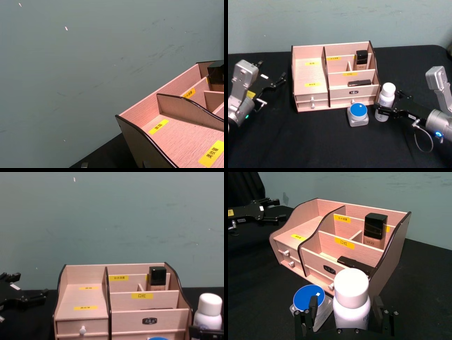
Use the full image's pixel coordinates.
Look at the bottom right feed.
Operator: Which object lies further away from the lens, the facial cleanser at (x=351, y=299) or the spot at pixel (x=247, y=195)?
Robot: the spot at pixel (x=247, y=195)
Operator: What's the length of the vector from the spot at pixel (x=373, y=274) to the facial cleanser at (x=351, y=299)?
Robot: 8.7cm
Operator: How far away from the viewer does the spot at pixel (x=329, y=249) sit?
Robot: 32.6cm
Operator: What's the camera's distance to the spot at pixel (x=410, y=269)?
Robot: 34.2cm
